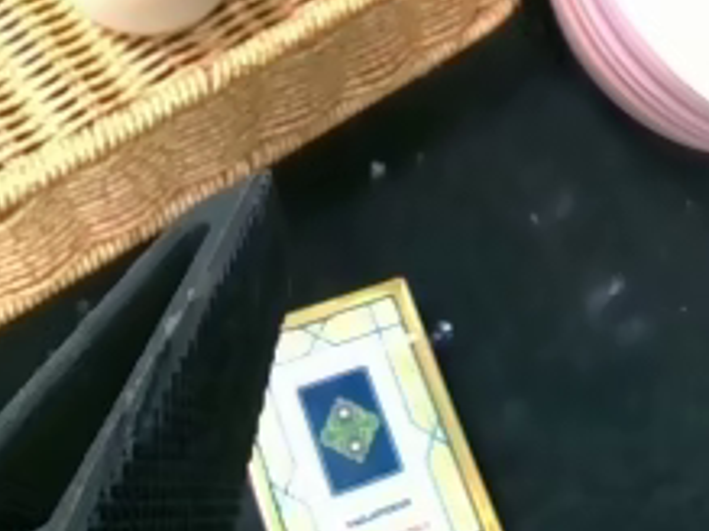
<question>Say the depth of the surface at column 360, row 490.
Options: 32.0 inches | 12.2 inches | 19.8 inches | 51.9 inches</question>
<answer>12.2 inches</answer>
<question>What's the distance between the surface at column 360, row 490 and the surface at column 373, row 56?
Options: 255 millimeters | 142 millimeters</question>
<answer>142 millimeters</answer>
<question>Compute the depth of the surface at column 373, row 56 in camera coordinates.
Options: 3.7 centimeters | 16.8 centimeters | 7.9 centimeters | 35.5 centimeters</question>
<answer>35.5 centimeters</answer>
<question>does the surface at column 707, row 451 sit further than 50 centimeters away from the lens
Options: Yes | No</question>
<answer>No</answer>
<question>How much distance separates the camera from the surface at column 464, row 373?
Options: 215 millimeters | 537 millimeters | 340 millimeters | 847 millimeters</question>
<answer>340 millimeters</answer>
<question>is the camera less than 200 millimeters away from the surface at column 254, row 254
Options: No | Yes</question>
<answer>Yes</answer>
